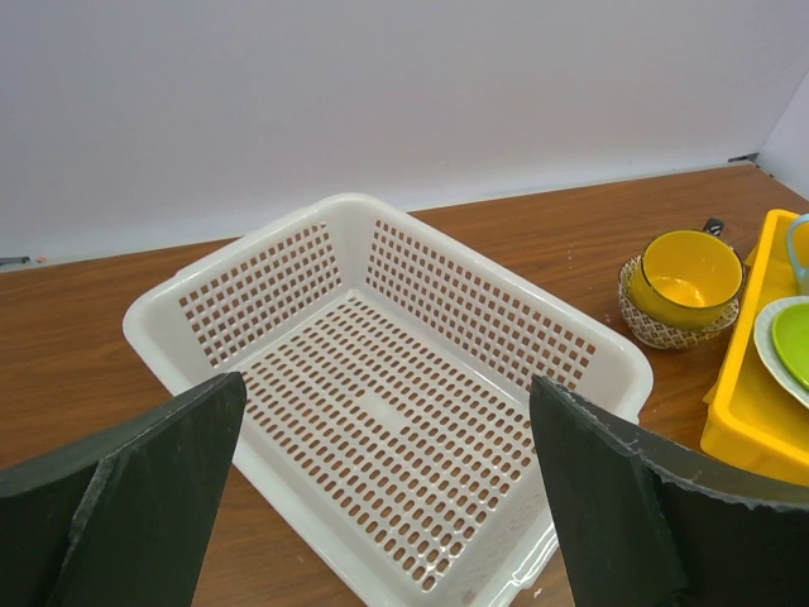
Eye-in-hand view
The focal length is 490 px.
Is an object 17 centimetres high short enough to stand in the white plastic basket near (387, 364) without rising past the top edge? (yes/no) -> No
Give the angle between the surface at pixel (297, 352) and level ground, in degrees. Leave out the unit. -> 1
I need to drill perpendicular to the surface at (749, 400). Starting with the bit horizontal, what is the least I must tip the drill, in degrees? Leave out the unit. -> 88
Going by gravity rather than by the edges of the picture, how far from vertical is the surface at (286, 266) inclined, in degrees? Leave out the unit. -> 16
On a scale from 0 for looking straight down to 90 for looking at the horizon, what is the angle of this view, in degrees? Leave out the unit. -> 45
